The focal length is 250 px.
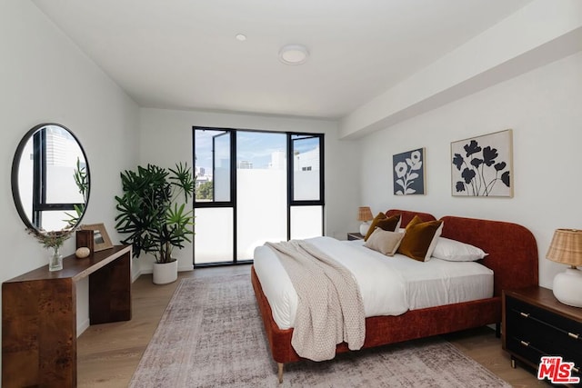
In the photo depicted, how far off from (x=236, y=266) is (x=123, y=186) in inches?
88.3

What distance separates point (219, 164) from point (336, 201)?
238 centimetres

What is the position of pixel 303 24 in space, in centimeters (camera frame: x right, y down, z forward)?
(10, -143, 212)

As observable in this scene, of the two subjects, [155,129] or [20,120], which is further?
[155,129]

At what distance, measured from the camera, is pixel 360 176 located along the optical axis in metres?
5.14

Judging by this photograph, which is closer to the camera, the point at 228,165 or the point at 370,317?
the point at 370,317

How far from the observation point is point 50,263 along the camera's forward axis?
1.84m

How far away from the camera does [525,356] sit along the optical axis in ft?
6.05

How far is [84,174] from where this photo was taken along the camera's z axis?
8.14 feet

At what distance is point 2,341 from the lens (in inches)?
61.6

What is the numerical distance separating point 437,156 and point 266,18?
257 cm

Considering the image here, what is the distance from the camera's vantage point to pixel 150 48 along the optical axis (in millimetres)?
2467

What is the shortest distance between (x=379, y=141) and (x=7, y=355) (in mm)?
4819

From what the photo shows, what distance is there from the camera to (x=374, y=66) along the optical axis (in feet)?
9.36

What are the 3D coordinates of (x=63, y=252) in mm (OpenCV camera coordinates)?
(-2033, 519, 2244)

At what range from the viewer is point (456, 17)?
204 centimetres

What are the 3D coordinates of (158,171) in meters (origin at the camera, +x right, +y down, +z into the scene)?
(-2.07, -0.36, 3.93)

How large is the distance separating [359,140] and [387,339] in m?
3.93

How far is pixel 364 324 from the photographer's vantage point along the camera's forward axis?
6.27ft

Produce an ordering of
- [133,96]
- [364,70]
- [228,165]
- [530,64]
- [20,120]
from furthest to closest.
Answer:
[228,165] → [133,96] → [364,70] → [530,64] → [20,120]

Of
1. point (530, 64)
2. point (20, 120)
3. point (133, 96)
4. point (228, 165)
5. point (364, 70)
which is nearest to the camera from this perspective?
point (20, 120)

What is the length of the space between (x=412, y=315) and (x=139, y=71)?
12.4 ft
